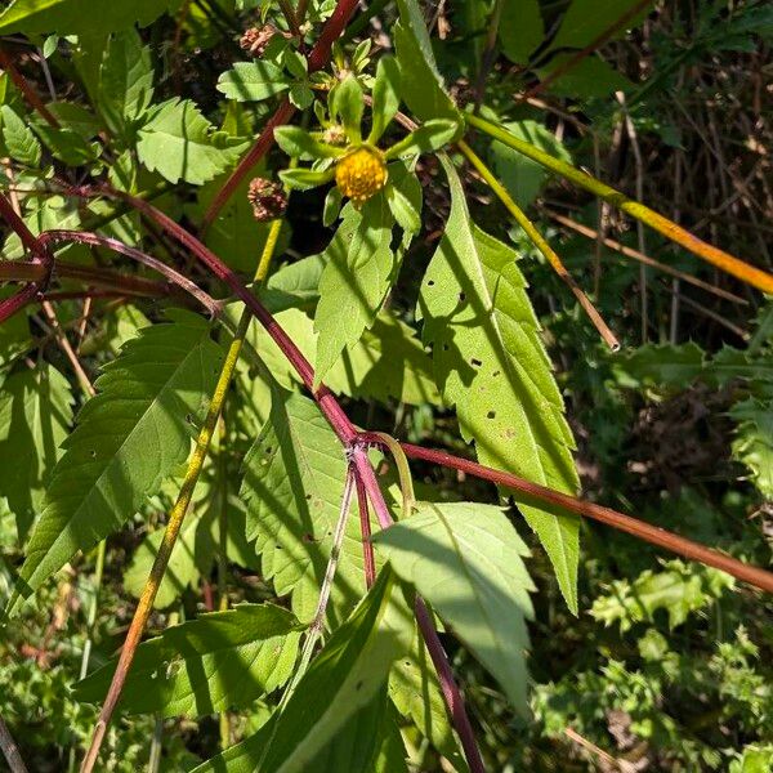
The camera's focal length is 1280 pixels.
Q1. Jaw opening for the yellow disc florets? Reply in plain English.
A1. About 1.1 cm, judging by the image.

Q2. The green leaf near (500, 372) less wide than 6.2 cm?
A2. Yes

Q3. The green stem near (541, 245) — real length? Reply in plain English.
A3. around 5.9 cm

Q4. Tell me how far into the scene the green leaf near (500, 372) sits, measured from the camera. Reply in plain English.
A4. Its depth is about 29.0 cm.

